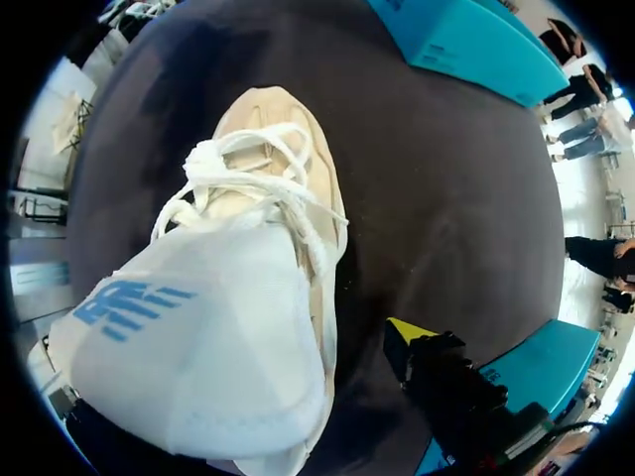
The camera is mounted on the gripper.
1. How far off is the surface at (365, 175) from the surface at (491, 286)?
197 mm
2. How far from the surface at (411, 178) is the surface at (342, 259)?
101 mm
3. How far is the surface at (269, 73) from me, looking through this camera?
171 mm
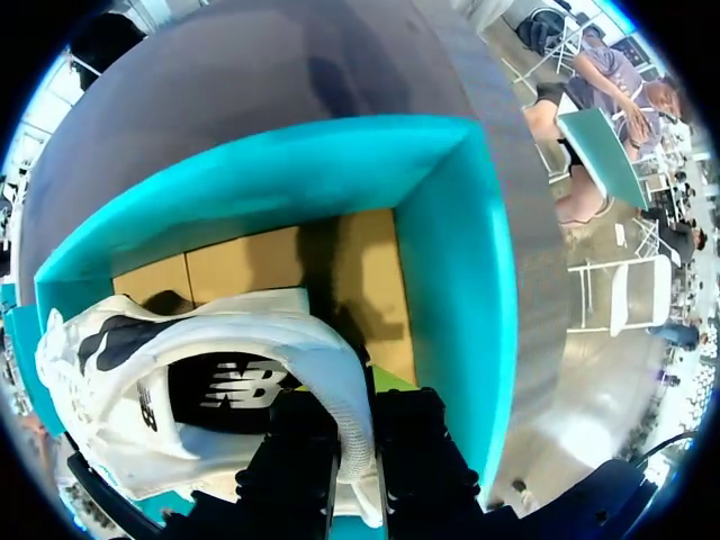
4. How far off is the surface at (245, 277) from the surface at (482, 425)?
214 mm
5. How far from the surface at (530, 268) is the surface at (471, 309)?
203 mm
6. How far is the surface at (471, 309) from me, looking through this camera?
107 mm
